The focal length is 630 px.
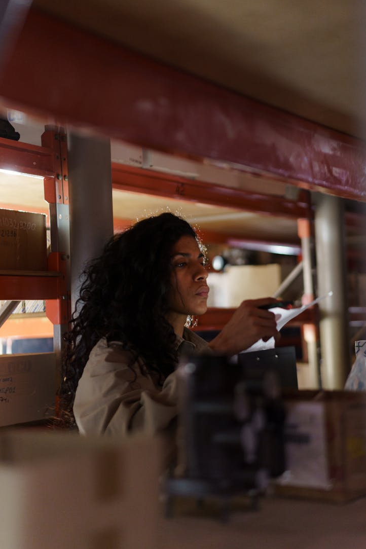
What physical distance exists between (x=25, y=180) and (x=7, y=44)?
1815 mm

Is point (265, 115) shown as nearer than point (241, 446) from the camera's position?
No

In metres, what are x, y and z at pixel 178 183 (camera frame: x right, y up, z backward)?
(-0.02, 0.41, -2.83)

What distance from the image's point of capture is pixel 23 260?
2.28m

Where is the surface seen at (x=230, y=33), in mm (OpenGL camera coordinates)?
(59, 297, -773)

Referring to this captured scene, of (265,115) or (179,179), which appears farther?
(179,179)

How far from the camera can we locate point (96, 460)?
494 mm

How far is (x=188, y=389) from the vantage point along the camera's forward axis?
460 millimetres

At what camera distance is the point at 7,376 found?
7.04 feet

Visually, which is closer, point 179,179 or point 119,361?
point 119,361

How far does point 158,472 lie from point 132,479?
0.02 metres

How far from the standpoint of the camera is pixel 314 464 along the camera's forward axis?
18.9 inches

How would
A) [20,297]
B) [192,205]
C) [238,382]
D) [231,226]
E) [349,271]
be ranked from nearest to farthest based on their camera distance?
[238,382], [20,297], [349,271], [192,205], [231,226]

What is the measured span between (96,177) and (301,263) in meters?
2.88

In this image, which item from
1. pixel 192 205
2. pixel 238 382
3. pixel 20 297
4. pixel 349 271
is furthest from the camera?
pixel 192 205

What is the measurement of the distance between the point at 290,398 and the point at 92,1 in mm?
536

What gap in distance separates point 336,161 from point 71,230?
4.55 ft

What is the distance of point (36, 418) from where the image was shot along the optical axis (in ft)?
7.23

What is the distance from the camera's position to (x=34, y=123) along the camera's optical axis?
230cm

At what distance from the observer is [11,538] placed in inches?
19.7

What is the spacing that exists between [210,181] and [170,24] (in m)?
1.85

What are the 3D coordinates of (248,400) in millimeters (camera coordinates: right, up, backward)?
(46, -89, -442)

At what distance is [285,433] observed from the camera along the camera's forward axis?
0.49m
